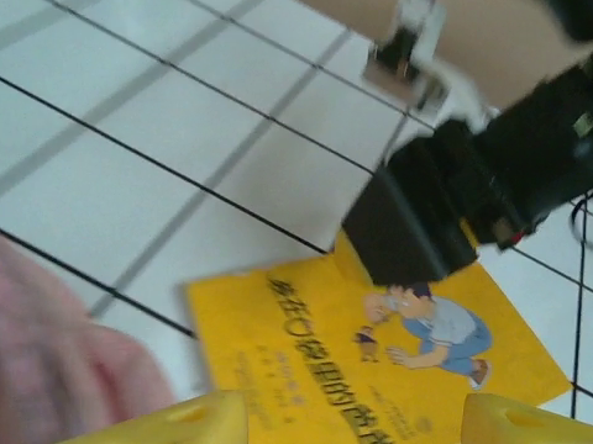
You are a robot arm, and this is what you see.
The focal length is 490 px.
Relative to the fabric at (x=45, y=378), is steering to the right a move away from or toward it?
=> Away from
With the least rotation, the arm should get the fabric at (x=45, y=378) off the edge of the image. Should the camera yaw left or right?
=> Right
